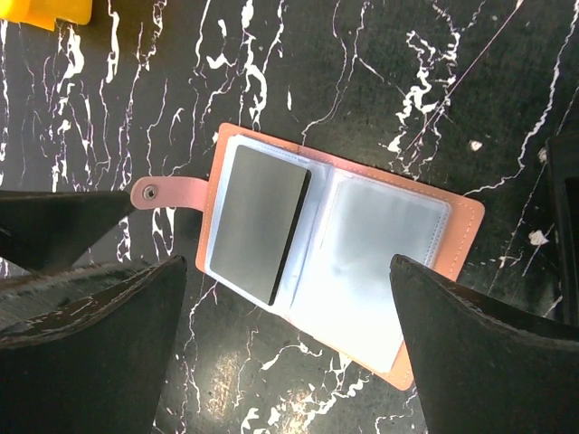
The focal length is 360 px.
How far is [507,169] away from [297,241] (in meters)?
0.109

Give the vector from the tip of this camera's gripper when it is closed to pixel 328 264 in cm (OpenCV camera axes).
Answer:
(2.1, 0.4, 4.5)

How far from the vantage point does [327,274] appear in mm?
195

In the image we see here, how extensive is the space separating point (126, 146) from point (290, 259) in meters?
0.174

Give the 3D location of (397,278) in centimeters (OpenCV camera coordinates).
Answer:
(4.1, 2.3, 14.0)

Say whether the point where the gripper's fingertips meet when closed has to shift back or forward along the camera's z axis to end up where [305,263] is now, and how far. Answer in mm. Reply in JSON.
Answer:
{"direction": "forward", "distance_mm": 51}

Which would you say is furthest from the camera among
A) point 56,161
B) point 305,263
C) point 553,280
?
point 56,161

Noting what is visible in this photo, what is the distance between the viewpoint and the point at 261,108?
215 mm

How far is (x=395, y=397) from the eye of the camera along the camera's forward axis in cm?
19.5

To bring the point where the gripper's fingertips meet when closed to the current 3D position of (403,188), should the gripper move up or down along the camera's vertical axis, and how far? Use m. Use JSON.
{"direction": "up", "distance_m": 0.035}

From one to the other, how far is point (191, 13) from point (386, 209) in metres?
0.184

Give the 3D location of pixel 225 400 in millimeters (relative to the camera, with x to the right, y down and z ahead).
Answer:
(-50, 134, 261)

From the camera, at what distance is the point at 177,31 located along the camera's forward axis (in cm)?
24.1

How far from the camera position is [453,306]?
0.301ft

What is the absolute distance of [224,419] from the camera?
0.264 meters

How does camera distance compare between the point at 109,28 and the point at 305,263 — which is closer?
the point at 305,263

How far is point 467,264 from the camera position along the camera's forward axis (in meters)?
0.169

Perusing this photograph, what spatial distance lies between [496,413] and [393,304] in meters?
0.106

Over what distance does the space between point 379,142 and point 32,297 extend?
0.166 m

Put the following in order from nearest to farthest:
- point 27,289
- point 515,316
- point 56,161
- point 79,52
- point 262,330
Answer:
1. point 515,316
2. point 27,289
3. point 262,330
4. point 79,52
5. point 56,161

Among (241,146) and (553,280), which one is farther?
(241,146)

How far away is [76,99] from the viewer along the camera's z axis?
1.009 ft

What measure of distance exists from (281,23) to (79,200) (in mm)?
159

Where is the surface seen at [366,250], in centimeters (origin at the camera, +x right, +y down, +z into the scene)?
(3.8, 1.5, 18.2)

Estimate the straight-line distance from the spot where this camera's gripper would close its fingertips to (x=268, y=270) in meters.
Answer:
0.064

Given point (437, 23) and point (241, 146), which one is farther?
point (241, 146)

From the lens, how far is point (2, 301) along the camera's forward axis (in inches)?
4.87
